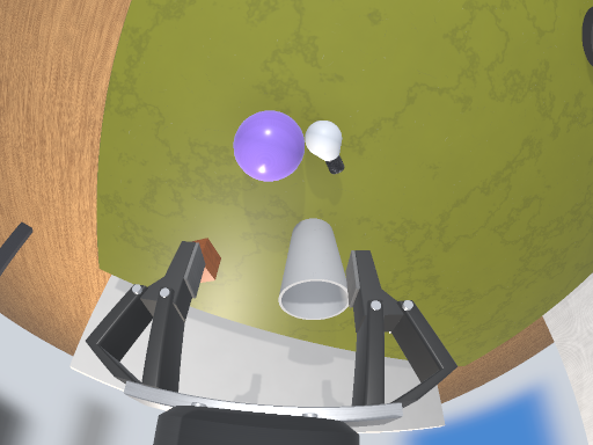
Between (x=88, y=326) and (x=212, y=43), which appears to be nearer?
(x=212, y=43)

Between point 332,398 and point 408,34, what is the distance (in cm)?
75.6

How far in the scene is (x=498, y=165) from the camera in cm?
29.1

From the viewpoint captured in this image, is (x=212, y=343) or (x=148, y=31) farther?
(x=212, y=343)

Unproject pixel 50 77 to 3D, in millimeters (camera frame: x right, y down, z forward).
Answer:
(-1025, -606, 746)

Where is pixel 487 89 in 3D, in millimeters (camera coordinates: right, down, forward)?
(206, -144, 234)

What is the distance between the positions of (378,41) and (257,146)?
5.94 inches

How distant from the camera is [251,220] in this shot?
35.8 centimetres

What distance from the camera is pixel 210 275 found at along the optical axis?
365 mm

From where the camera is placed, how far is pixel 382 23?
0.21 metres

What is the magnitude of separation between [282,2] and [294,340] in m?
0.72

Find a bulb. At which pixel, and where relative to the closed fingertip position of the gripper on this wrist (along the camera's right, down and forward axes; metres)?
[326, 144], offset (0.039, -0.090, 0.106)

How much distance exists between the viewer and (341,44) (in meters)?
0.22

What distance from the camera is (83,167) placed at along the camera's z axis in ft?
3.40

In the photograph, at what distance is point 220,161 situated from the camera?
11.97 inches

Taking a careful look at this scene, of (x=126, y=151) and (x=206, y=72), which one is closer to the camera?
(x=206, y=72)

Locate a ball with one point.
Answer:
(269, 145)

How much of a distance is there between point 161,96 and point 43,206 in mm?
1630

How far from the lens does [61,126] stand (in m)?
0.90

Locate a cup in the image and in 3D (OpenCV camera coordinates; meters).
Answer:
(313, 265), at (0.017, 0.043, 0.280)
